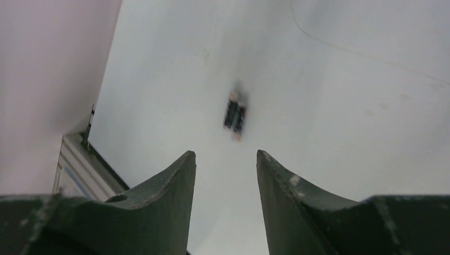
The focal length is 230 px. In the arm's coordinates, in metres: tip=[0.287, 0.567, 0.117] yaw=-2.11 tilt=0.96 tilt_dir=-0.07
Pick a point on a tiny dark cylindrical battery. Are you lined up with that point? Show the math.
Tiny dark cylindrical battery: at (232, 109)
Where the gripper would land, going straight down: (277, 140)
Error right in the picture ≈ -0.049 m
Error up in the picture ≈ 0.031 m
Picture right, in the arm's axes = (cos(yaw), sin(yaw)) = (cos(-2.11), sin(-2.11)) = (-0.513, -0.858)
Picture up, in the arm's axes = (-sin(yaw), cos(yaw)) = (0.858, -0.513)
Move = error right · picture right + error up · picture up = -0.049 · (-0.513, -0.858) + 0.031 · (0.858, -0.513) = (0.052, 0.026) m
New position = tip + move = (0.287, 0.567) + (0.052, 0.026) = (0.339, 0.593) m
Distance to move = √(0.052² + 0.026²) = 0.058 m
Lined up (within 0.02 m)? 0.058 ≥ 0.02, so no
